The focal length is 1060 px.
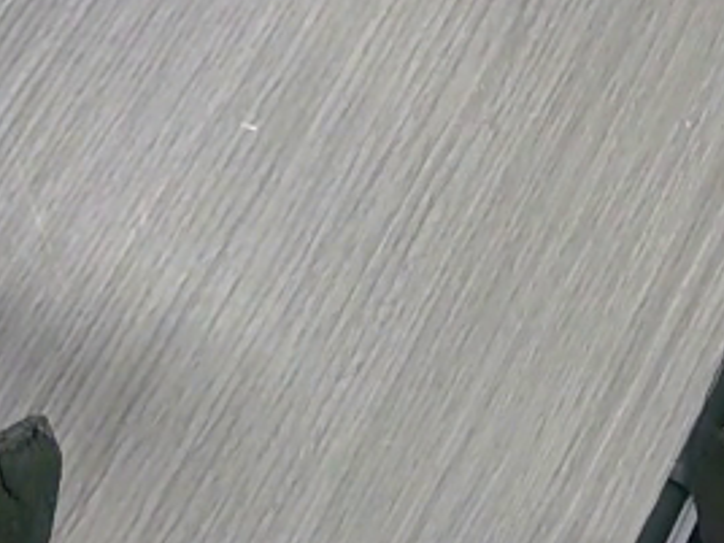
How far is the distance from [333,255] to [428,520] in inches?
3.16

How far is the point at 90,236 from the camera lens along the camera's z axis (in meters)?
0.254

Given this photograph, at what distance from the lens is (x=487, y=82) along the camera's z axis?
29.9cm

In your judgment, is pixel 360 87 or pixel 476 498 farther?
pixel 476 498

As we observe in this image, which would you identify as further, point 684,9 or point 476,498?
point 684,9

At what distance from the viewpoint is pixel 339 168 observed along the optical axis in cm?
28.1

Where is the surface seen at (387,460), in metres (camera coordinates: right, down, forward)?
(0.007, 0.052, 0.291)

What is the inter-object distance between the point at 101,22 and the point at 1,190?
46 mm

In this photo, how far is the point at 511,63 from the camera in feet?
0.992

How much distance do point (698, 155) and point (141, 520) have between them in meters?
0.201

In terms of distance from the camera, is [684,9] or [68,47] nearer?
[68,47]

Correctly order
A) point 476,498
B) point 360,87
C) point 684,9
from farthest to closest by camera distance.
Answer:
point 684,9
point 476,498
point 360,87

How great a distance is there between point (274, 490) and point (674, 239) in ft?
0.489

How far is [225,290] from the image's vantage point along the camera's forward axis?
0.883ft

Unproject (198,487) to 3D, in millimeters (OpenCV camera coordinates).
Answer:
(-41, 55, 268)

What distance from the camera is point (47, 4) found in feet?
0.814

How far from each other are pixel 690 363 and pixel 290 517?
14.2 cm

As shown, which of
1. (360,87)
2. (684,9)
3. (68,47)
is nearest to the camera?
(68,47)

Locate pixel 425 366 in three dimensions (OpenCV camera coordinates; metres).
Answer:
(0.018, 0.026, 0.294)

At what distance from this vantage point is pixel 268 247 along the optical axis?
0.273 meters

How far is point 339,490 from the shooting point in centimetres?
28.5

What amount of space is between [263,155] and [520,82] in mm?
81

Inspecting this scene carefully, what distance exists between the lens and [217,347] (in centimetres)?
26.9
